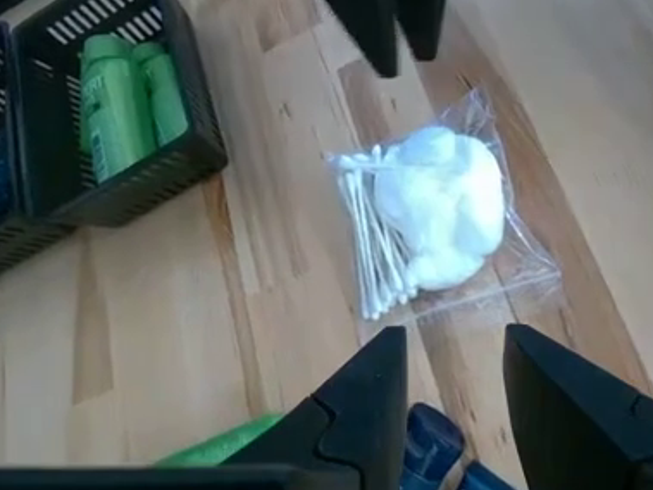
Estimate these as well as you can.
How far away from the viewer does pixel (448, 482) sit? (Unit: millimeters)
238
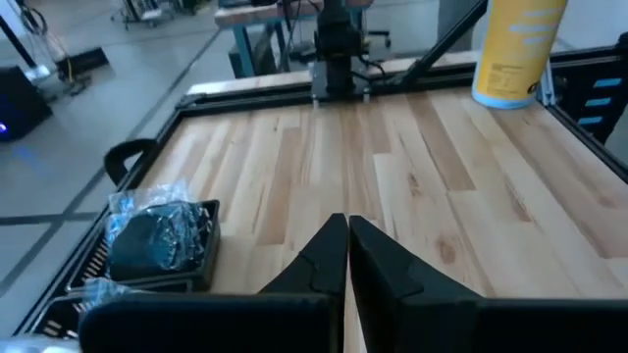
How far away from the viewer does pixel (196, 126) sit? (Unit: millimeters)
711
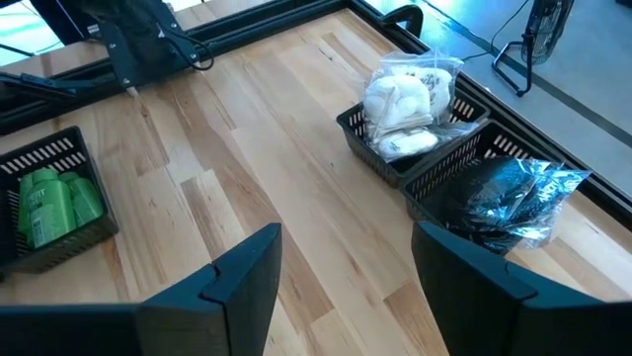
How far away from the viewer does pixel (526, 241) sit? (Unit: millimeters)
275
